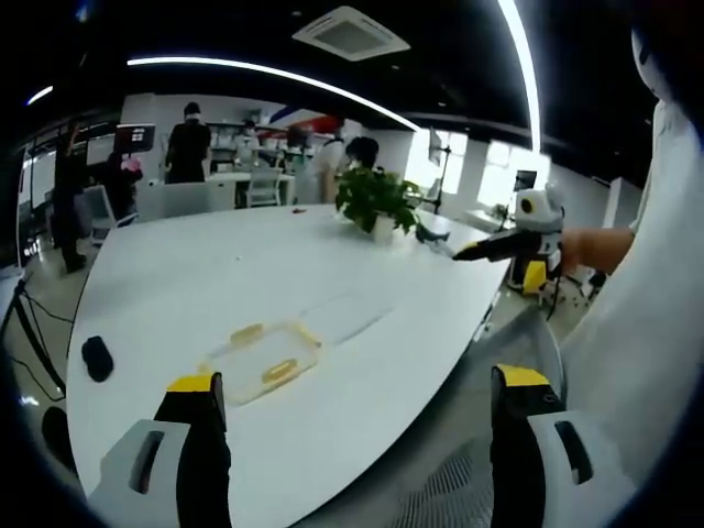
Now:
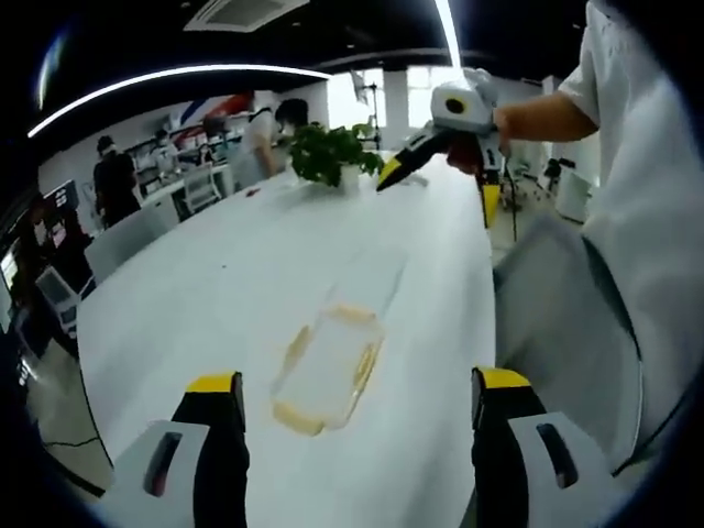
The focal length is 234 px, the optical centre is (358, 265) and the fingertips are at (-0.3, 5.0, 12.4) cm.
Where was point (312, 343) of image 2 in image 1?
[259, 341]
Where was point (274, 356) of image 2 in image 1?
[225, 333]
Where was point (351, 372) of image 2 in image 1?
[264, 370]
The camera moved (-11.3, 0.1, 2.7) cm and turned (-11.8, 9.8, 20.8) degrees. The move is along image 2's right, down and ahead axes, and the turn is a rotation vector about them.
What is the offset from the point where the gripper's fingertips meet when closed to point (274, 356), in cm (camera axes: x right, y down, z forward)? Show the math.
In image 1: (225, 333)
Lens distortion: too large to triangulate
Estimated depth ≈ 30.8 cm
Right of the camera ≈ -12.2 cm
Down from the camera ≈ 13.4 cm
Offset = (right, down, depth) - fingertips = (-12.2, 13.4, 30.8) - (-0.3, 5.0, 12.4) = (-11.9, 8.4, 18.4) cm
Between the fingers? no
